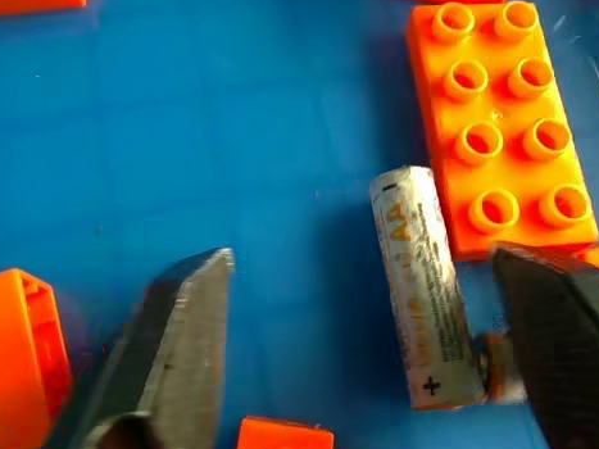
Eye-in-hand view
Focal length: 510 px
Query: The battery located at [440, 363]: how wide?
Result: Approximately 13 mm
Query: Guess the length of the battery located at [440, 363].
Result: Approximately 47 mm
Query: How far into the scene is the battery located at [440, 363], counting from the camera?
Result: Approximately 94 mm
